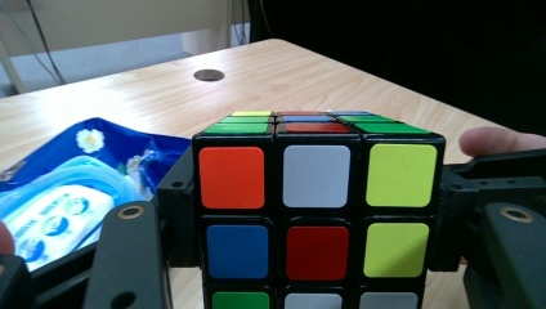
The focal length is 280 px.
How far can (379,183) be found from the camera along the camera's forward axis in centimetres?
6.8

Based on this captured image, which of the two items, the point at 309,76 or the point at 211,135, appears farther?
the point at 309,76

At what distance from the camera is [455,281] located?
0.212 meters

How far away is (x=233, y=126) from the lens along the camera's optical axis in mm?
77

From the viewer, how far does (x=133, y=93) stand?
0.386 m

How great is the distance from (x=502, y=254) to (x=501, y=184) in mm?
86

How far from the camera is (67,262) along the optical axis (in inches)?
2.56

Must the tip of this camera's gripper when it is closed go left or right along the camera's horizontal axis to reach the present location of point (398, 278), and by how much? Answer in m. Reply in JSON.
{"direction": "right", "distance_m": 0.024}

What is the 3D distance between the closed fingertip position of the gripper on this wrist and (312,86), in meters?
0.366

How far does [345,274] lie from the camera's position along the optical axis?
7.4 centimetres

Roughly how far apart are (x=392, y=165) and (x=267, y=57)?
1.688ft

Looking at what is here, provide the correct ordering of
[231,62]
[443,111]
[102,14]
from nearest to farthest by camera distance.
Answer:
1. [443,111]
2. [231,62]
3. [102,14]

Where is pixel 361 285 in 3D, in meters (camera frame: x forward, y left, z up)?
(0.074, -0.024, -0.035)

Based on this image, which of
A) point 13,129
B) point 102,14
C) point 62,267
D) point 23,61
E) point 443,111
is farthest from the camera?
point 102,14

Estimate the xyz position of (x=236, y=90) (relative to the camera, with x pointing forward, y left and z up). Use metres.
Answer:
(0.422, 0.055, 0.096)

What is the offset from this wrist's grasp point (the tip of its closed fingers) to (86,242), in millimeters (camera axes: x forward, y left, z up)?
(68, 131, -50)

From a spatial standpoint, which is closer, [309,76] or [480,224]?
[480,224]

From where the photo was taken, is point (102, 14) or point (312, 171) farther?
point (102, 14)

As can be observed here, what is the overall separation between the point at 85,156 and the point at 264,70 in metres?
0.334

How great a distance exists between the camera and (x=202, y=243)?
0.245 ft

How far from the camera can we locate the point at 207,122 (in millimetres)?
347

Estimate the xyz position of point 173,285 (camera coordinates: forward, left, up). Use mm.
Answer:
(189, 68, -89)

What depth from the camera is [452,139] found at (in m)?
0.371

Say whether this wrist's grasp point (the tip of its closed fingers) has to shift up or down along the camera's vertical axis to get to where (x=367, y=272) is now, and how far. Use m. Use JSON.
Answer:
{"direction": "down", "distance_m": 0.023}

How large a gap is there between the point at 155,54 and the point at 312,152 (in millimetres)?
1935

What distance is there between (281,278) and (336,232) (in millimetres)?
20

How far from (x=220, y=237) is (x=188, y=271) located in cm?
14.7
